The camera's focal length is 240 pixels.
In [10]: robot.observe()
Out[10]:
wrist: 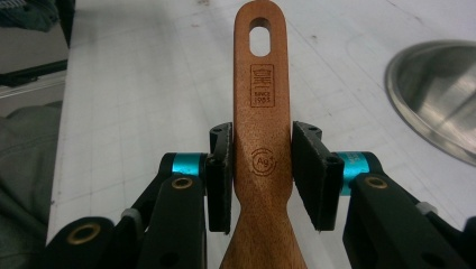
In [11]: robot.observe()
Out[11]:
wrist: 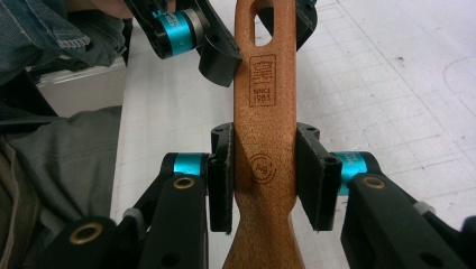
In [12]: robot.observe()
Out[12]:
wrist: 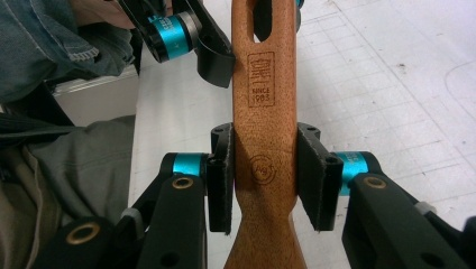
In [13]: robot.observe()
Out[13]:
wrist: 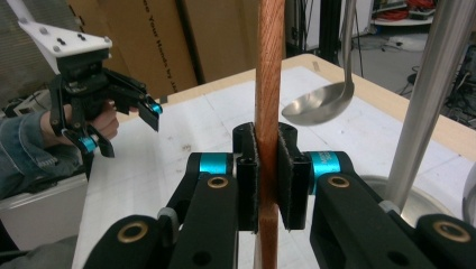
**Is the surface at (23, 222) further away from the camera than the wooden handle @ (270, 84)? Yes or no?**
yes

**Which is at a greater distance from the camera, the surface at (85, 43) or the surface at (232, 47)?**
the surface at (232, 47)

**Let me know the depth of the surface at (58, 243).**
about 38.0cm

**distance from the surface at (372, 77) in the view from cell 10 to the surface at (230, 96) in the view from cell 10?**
about 12.9cm

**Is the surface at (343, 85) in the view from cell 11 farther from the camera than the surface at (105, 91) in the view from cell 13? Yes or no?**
no

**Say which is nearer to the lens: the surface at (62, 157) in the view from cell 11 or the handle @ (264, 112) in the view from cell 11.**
the handle @ (264, 112) in the view from cell 11

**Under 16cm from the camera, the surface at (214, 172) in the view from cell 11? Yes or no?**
yes

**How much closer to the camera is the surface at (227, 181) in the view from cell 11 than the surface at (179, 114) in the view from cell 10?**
13.5cm

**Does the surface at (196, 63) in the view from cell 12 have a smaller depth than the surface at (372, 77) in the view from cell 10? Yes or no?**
no

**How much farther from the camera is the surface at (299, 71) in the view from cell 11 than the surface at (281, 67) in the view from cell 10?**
13.1cm

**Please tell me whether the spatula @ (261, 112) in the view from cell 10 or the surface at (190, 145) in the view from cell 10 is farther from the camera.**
the surface at (190, 145) in the view from cell 10

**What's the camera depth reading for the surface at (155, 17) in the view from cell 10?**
about 30.7cm

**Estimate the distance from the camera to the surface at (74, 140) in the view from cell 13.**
about 26.5cm

